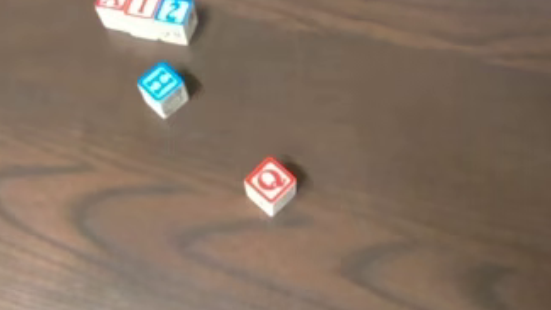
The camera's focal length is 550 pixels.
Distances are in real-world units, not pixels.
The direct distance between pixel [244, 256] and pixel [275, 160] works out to 8 cm.
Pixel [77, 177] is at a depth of 47 cm.
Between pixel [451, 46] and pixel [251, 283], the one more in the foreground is pixel [251, 283].
